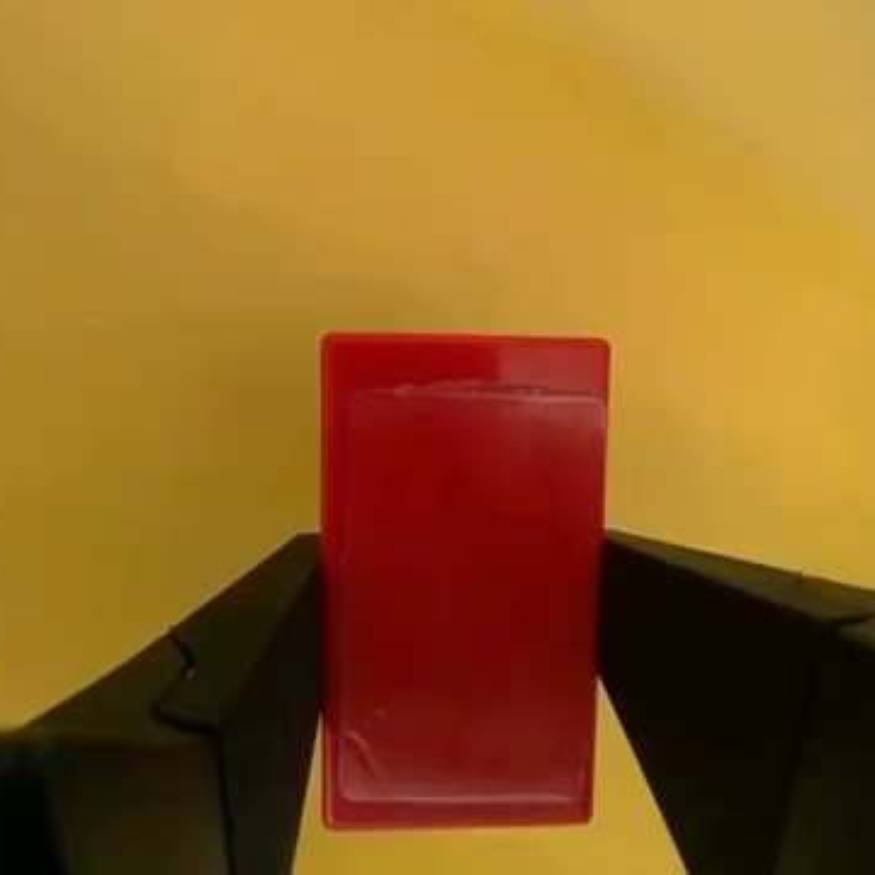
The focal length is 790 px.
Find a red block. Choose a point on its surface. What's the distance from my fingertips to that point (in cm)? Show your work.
Where the fingertips would meet: pixel (470, 573), depth ≈ 10.9 cm
Red block: pixel (467, 416), depth ≈ 9.4 cm
Forward = object depth - fingertip depth = 9.4 - 10.9 = -1.5 cm
Right of the fingertips ≈ -0.2 cm
Down from the fingertips ≈ -2.1 cm
Straight-line distance = √(forward² + right² + down²) = √((-1.5)² + (-0.2)² + (-2.1)²) = 2.6 cm
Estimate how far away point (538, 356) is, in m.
0.095
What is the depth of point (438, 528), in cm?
9.4
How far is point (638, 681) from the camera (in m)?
0.088
